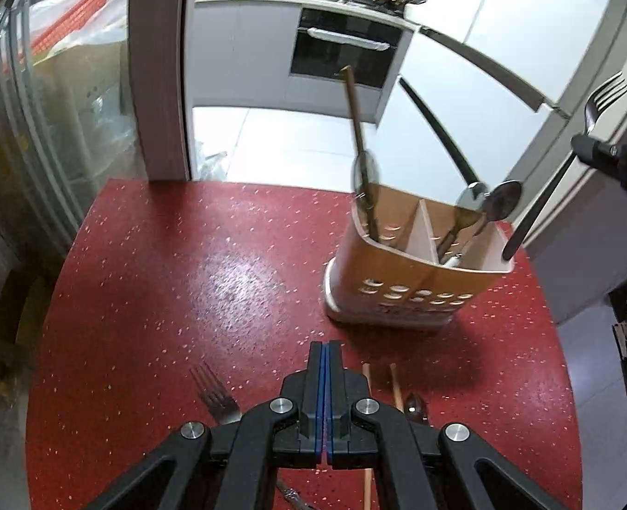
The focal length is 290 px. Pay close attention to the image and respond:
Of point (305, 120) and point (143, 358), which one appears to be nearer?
point (143, 358)

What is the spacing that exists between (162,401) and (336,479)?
238 millimetres

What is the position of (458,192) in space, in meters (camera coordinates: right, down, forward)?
(0.412, -0.184, 0.730)

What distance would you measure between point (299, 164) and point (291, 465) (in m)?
1.411

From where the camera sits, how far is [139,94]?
0.307 meters

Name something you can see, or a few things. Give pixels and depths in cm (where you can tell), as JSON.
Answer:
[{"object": "caddy", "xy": [417, 274]}, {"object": "silver fork", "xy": [218, 396], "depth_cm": 30.4}, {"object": "red speckled table", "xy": [186, 283], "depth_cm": 37.7}]

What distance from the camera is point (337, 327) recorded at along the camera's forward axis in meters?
0.377

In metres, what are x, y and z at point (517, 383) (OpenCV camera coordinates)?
(0.350, 0.215, 0.362)

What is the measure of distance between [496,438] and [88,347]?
626 millimetres

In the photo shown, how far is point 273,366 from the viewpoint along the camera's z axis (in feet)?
1.108

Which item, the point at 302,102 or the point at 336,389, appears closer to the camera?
the point at 336,389

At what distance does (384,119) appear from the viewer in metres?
1.346

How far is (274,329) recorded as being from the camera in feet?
1.193

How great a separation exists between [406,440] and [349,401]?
26mm

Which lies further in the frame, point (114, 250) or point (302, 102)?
point (302, 102)

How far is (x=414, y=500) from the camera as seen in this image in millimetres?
41

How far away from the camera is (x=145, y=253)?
39.2 centimetres

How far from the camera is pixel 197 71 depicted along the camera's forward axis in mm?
1479
